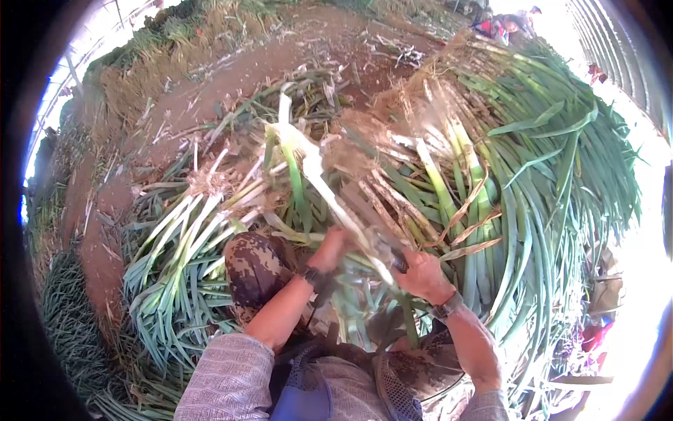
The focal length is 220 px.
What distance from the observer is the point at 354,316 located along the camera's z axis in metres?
0.797

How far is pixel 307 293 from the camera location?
41.9 centimetres

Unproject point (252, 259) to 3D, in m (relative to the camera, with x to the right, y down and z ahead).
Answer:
(-0.194, 0.089, 0.385)

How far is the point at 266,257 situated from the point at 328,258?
0.136 metres

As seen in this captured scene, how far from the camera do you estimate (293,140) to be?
1.452 ft

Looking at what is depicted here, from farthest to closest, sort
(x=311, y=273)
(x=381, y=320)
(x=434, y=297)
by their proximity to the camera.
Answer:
(x=381, y=320) → (x=311, y=273) → (x=434, y=297)

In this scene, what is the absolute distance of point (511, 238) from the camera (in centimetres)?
39.1

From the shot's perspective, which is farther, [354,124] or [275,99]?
[275,99]

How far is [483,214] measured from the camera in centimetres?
45.1

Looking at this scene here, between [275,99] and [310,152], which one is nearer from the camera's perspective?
[310,152]

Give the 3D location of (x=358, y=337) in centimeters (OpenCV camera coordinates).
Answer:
(2.8, 49.4, 76.4)

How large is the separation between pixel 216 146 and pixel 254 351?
1.130 metres

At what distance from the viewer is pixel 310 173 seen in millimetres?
458

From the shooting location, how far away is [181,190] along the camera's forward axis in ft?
2.676

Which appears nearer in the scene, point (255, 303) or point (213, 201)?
point (255, 303)

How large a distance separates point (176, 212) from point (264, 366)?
75.1 cm

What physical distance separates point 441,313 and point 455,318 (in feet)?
0.102

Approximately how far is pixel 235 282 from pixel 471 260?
54.1 cm

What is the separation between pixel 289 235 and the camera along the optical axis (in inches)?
33.75

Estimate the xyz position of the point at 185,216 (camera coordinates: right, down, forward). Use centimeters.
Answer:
(-62.5, 1.0, 63.4)

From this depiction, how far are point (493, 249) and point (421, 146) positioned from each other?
0.320 meters

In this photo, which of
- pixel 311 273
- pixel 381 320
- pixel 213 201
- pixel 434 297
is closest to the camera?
pixel 434 297

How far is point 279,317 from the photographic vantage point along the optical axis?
1.169 feet
